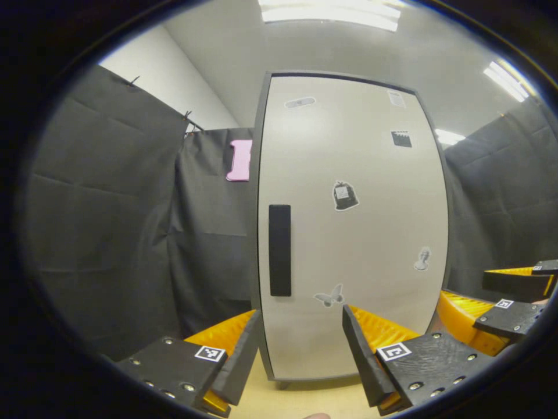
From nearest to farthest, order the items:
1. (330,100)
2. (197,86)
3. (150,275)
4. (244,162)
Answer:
(330,100)
(150,275)
(244,162)
(197,86)

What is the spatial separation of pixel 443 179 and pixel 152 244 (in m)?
1.153

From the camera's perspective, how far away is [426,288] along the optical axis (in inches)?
9.34

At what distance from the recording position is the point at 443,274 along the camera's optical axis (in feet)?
0.770

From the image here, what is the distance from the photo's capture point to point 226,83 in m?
1.742

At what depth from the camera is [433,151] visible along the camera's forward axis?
26.4 cm

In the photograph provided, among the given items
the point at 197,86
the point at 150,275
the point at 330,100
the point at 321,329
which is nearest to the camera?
the point at 321,329

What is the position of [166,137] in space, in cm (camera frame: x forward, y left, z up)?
(91.9, 70.8, 50.0)

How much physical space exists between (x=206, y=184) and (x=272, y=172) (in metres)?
0.832

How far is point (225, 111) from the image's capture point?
2.217 meters

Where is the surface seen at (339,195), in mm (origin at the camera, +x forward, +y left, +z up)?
(275, -93, 25)

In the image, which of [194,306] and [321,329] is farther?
[194,306]

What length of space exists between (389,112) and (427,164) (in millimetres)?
148

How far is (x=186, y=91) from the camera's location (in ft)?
4.497

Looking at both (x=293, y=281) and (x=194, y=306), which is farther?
(x=194, y=306)

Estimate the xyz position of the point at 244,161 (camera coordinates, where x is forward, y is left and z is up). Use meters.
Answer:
(1.072, 0.208, 0.326)

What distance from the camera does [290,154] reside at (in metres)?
0.292

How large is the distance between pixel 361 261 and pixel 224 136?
1.193 m

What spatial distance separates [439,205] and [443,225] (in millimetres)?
45

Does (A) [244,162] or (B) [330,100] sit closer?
(B) [330,100]

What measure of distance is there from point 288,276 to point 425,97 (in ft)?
9.189

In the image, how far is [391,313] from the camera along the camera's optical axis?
0.242 meters

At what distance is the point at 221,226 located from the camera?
93.8 centimetres
